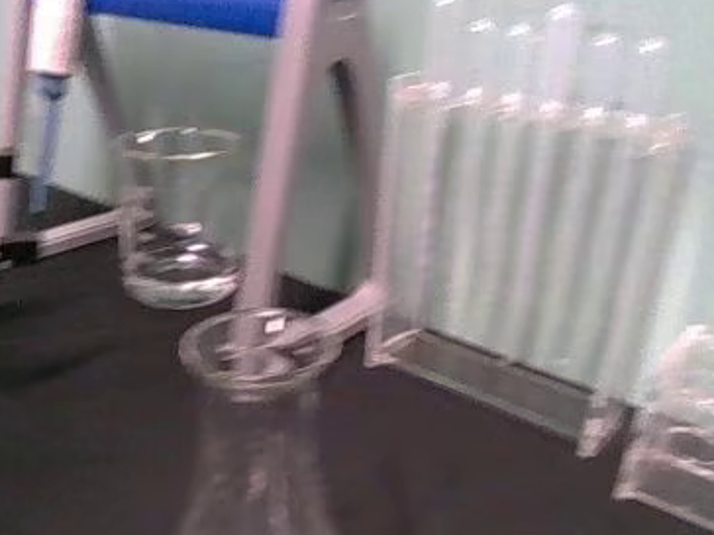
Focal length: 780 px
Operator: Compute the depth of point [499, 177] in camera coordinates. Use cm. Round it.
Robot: about 49 centimeters
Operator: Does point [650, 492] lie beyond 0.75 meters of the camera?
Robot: no
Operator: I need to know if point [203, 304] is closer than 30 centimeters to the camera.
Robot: no
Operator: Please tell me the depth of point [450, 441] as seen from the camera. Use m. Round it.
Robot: about 0.43 meters
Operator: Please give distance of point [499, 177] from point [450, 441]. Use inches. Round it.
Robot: about 7 inches
